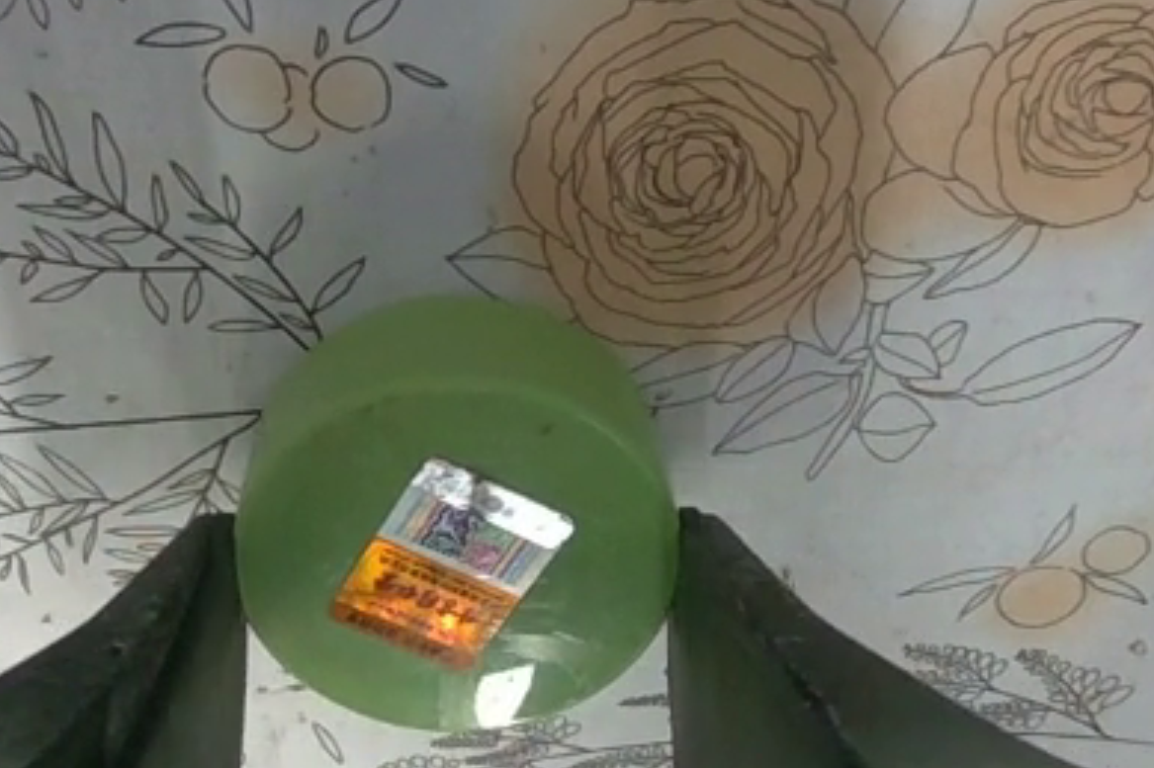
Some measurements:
How much is the width of the green bottle? Measure in cm. Leave out the unit.

4.5

Give me the width of the label at pixel (458,553), please. Measure in cm. Leave out the unit.

1.7

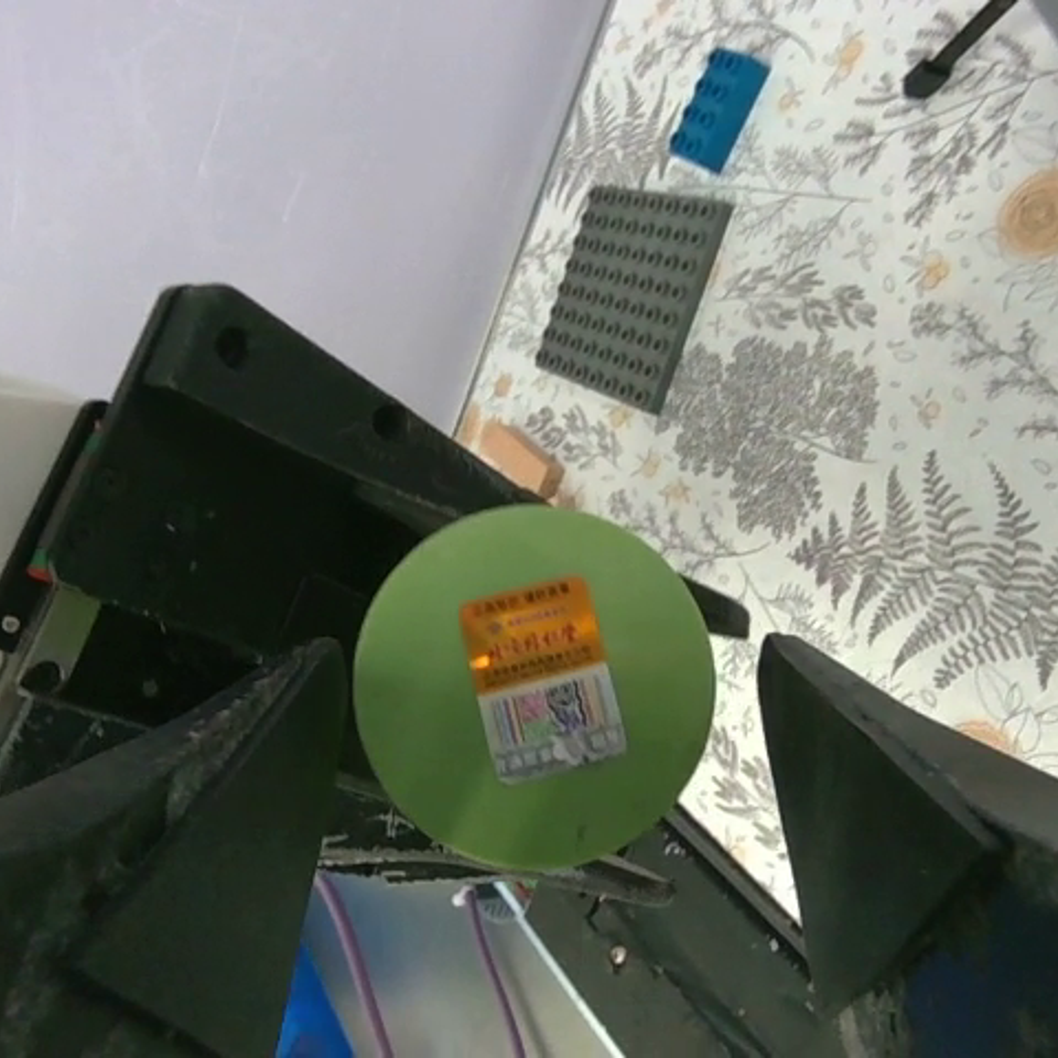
How much is the width of the orange sticker at pixel (530,627)? Measure in cm. Leave out the unit.

1.2

